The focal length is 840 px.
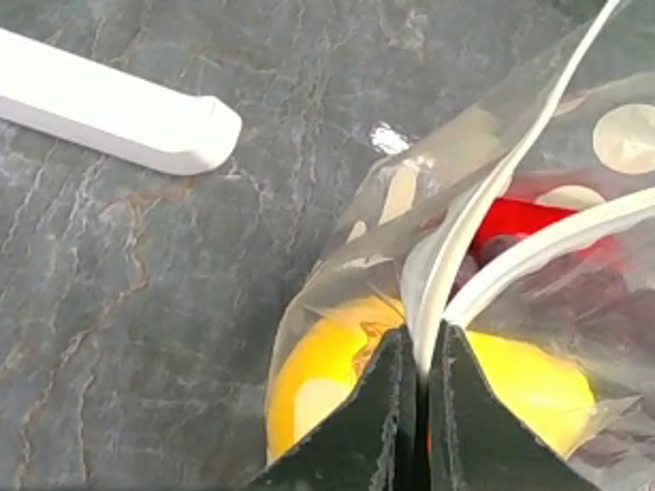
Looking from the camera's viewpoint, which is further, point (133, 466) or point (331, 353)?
point (133, 466)

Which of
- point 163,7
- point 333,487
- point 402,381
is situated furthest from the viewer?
point 163,7

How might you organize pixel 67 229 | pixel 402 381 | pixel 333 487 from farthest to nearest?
pixel 67 229, pixel 402 381, pixel 333 487

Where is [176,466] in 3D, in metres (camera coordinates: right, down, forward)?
(-0.057, 0.084, 0.328)

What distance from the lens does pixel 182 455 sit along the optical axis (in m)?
0.330

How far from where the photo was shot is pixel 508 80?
42.9 cm

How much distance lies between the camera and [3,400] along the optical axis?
0.324m

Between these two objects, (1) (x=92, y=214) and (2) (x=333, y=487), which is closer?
(2) (x=333, y=487)

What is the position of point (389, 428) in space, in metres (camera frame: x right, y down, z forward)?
(0.008, 0.022, 0.101)

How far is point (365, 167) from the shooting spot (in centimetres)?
39.4

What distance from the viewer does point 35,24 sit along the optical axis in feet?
1.253

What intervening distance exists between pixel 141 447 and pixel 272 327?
0.226 feet

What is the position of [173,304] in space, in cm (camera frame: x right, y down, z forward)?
(-6.1, 2.4, 35.0)

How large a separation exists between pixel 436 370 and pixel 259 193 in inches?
10.15

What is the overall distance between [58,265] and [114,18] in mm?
120

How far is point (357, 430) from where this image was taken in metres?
0.101

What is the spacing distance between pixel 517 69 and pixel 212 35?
0.157 metres

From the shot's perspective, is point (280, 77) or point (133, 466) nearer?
point (133, 466)

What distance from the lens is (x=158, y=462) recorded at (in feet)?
1.074

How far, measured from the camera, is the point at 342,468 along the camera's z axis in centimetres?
9.0

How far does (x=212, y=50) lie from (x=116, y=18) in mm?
44

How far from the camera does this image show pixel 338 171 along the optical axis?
389 millimetres
